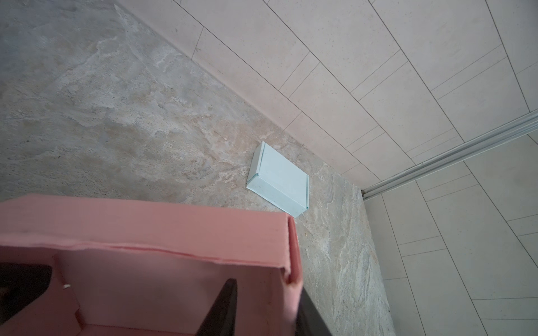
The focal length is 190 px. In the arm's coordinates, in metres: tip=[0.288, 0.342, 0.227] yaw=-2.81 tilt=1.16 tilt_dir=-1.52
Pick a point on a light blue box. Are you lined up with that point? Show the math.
Light blue box: at (277, 180)
Spot straight below the gripper: (256, 289)
Error right in the image ≈ 0.166 m
Error up in the image ≈ 0.230 m
Image right, in the arm's axes = (cos(yaw), sin(yaw)) = (cos(-2.81), sin(-2.81)) = (-0.946, -0.326)
Image up, in the arm's axes = (-sin(yaw), cos(yaw)) = (0.326, -0.946)
Move = error right × image right + error up × image up = 0.166 × (-0.946, -0.326) + 0.230 × (0.326, -0.946) = (-0.082, -0.272) m
Target = tip + move = (0.288, 0.342) + (-0.082, -0.272) = (0.206, 0.070) m
Distance to move = √((-0.082)² + (-0.272)²) = 0.284 m
Lined up (within 0.02 m)? 0.284 ≥ 0.02, so no
